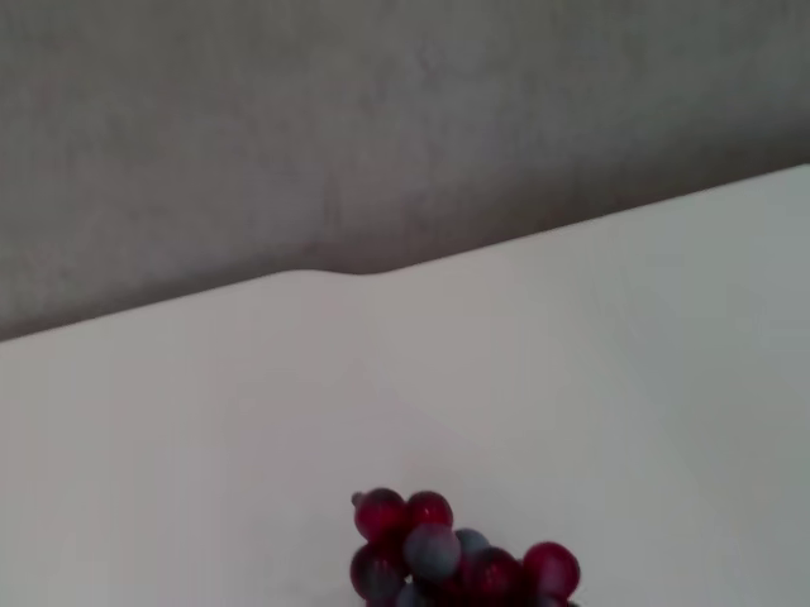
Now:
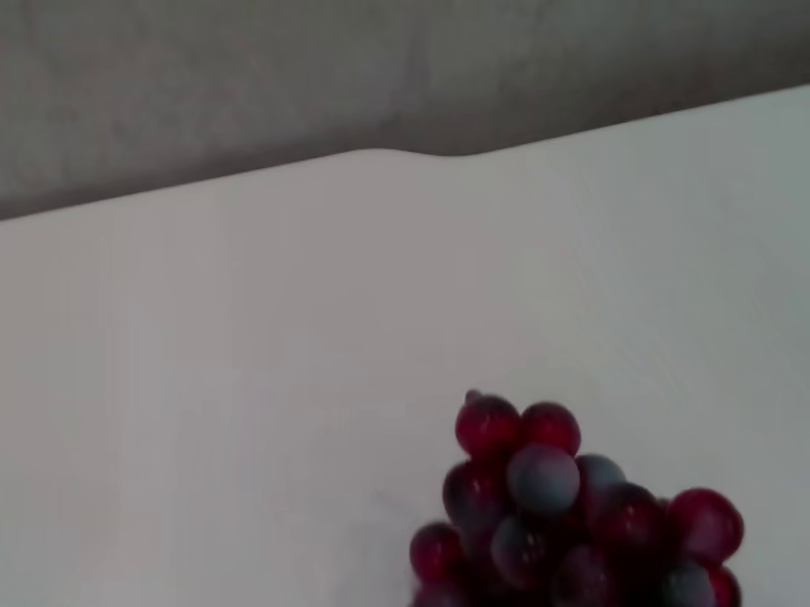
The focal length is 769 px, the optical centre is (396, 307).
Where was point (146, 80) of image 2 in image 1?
[89, 226]
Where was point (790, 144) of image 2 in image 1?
[653, 254]
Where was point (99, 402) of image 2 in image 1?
[48, 519]
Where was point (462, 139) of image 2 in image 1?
[375, 258]
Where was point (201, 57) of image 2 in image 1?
[138, 205]
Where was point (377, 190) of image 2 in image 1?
[300, 307]
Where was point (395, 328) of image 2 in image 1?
[315, 435]
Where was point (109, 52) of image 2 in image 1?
[56, 205]
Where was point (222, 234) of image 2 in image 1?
[160, 354]
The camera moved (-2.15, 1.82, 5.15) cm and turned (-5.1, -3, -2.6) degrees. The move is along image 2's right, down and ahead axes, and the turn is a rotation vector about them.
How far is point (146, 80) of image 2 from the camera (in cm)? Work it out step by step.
Same point in image 1: (89, 226)
Lens distortion: small
Without the rotation = (89, 226) rotated by (5.1, 3, 2.6) degrees = (136, 145)
Parallax in y = 145 - 80 = 65 px
Pixels from centre = 145 - 307 = -162 px
Depth = (focal length · move down - pixels from centre · move ahead) / parallax = (769 · 1.82 - (-162) · 5.15) / 65 = (1399.58 - (-834.3)) / 65 = 2233.88 / 65 = 34.4 cm
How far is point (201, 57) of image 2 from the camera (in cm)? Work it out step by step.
Same point in image 1: (138, 205)
Lens distortion: small
Without the rotation = (138, 205) rotated by (5.1, 3, 2.6) degrees = (185, 126)
Parallax in y = 126 - 57 = 69 px
Pixels from centre = 126 - 307 = -181 px
Depth = (focal length · move down - pixels from centre · move ahead) / parallax = (769 · 1.82 - (-181) · 5.15) / 69 = (1399.58 - (-932.15)) / 69 = 2331.73 / 69 = 33.8 cm
